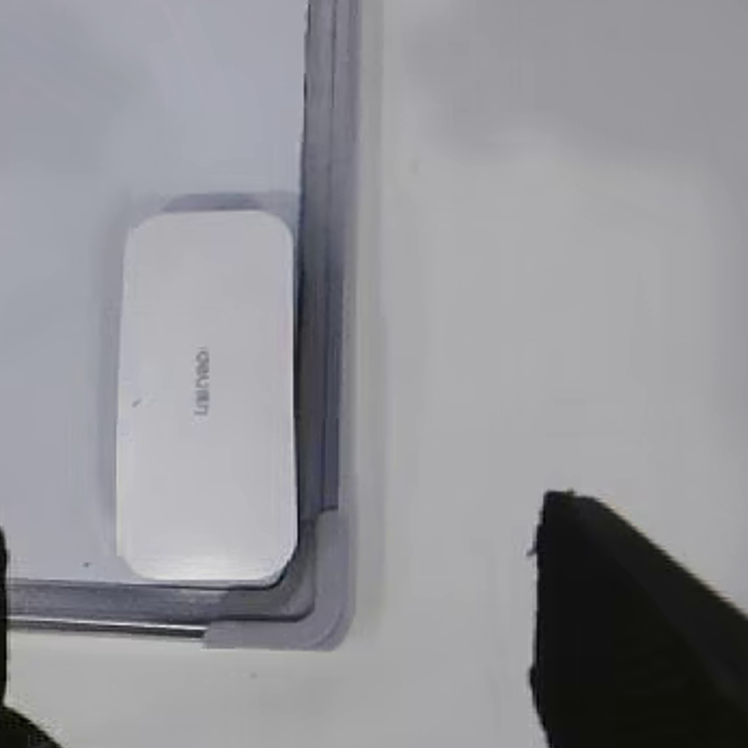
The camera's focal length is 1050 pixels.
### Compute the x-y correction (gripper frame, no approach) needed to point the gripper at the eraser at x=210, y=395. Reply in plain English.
In the gripper's frame, pointing the fingers straight at the eraser at x=210, y=395 calls for a shift of 1.5 cm to the left and 10.2 cm down.

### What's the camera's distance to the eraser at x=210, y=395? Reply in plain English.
The picture puts the eraser at x=210, y=395 at a depth of 38.2 cm.

